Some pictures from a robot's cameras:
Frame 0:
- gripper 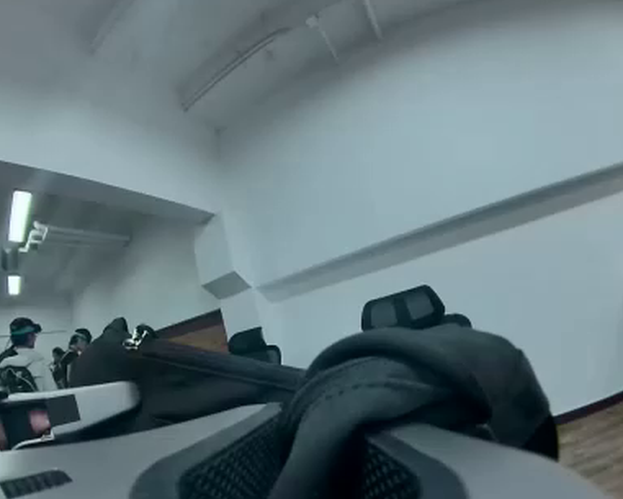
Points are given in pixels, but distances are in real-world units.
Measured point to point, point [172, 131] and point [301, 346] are 1.98 m apart.
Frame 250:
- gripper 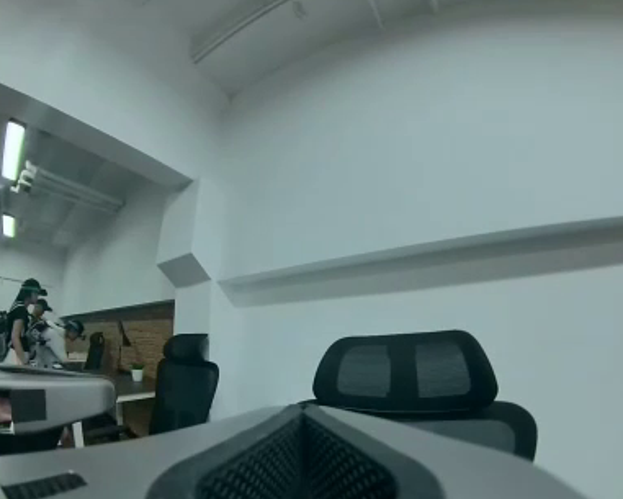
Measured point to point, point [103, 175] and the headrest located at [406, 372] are 3.85 m apart.
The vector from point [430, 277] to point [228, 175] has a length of 1.33 m.
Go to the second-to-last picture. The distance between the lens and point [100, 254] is 3.50 m.
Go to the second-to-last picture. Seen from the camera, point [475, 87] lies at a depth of 1.31 m.
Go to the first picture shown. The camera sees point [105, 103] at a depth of 1.29 m.
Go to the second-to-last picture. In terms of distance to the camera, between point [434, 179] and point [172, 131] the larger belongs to point [172, 131].
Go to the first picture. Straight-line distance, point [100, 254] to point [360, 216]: 4.43 m.
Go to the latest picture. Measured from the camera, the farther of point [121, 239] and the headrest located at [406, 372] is point [121, 239].
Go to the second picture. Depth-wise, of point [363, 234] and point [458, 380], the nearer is point [458, 380].
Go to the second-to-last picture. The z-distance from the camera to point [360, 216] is 1.54 m.
